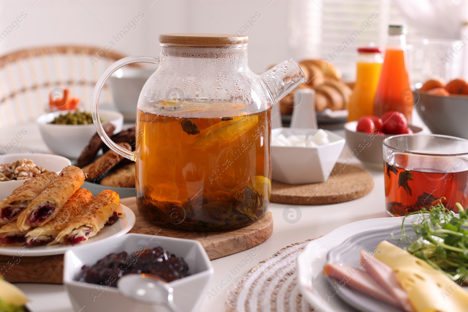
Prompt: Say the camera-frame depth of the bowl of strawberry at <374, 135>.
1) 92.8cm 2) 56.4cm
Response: 1

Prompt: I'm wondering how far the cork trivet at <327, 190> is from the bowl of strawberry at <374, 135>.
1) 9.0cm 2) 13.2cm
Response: 2

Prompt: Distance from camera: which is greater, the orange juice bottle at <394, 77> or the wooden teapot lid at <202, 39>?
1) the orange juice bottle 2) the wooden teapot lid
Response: 1

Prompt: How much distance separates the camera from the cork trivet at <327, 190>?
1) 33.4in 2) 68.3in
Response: 1

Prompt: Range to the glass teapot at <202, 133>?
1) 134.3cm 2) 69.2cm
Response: 2

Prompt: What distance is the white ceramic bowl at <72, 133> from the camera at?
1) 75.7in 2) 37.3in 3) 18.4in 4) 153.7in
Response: 2

